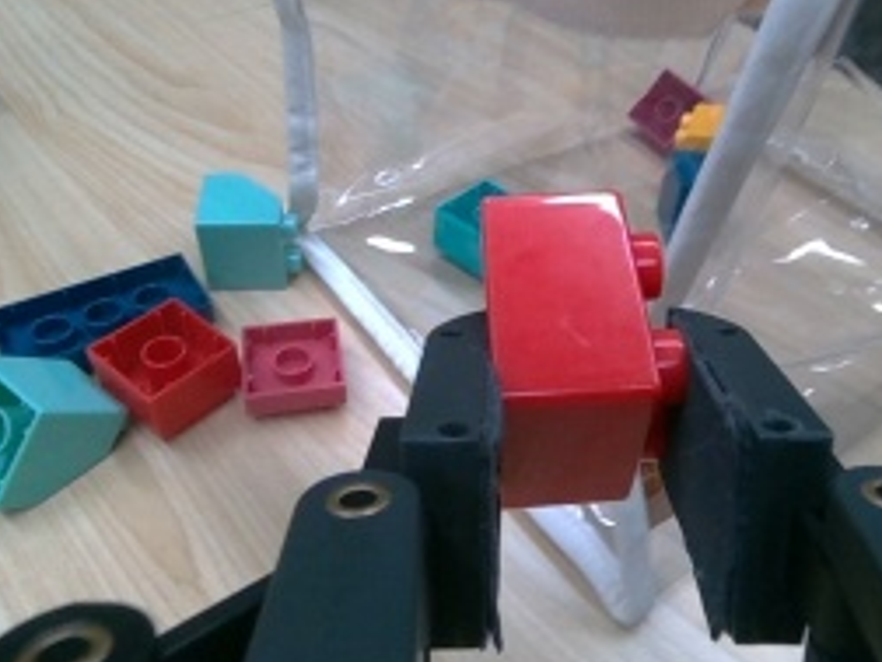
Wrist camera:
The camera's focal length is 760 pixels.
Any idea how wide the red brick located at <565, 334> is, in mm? It's about 21 mm across.
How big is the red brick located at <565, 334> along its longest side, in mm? Estimated 44 mm.
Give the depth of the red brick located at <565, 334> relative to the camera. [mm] Roughly 95 mm from the viewpoint.
